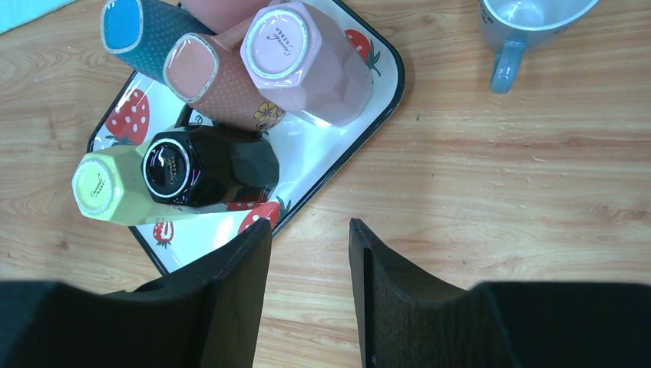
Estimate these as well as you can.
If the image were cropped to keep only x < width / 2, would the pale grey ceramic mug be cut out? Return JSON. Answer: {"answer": "yes"}
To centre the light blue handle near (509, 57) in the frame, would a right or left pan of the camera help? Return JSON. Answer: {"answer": "right"}
